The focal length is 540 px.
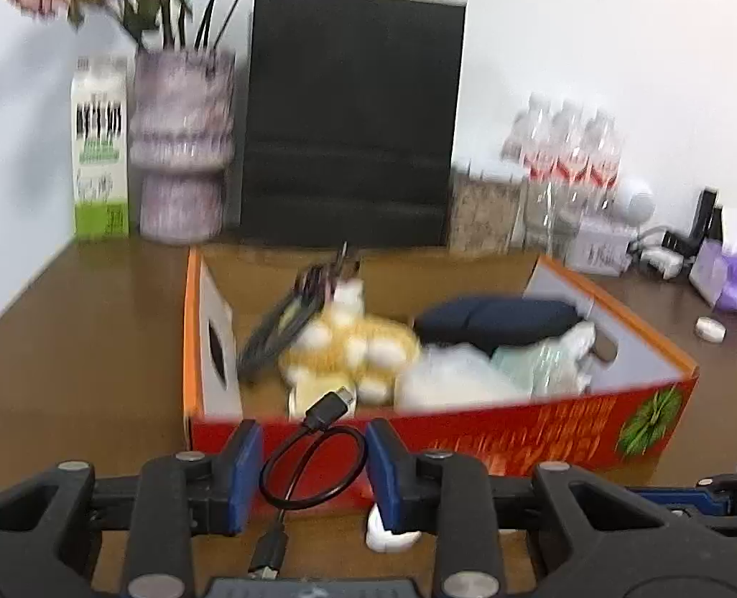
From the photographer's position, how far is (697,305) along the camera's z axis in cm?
65.3

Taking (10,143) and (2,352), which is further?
(10,143)

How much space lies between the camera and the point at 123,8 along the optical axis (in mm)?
500

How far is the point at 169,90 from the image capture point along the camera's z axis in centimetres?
55.1

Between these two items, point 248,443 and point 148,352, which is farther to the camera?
point 148,352

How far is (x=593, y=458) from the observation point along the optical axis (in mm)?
316

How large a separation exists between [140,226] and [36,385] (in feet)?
1.216

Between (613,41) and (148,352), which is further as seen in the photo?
(613,41)

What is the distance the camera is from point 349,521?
27.1 cm

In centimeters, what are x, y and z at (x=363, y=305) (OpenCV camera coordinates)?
(-0.4, 0.5, 44.1)

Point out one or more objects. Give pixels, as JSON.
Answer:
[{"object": "black cable", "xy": [313, 459]}]

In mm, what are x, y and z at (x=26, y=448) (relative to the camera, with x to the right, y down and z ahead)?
(-212, 95, 278)

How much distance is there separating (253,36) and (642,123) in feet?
2.095

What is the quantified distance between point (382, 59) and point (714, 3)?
0.678 m

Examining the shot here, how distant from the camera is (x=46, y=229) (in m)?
0.707

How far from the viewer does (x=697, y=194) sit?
86.1 cm

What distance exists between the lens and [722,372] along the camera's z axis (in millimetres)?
480

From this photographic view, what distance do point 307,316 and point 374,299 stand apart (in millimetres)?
136
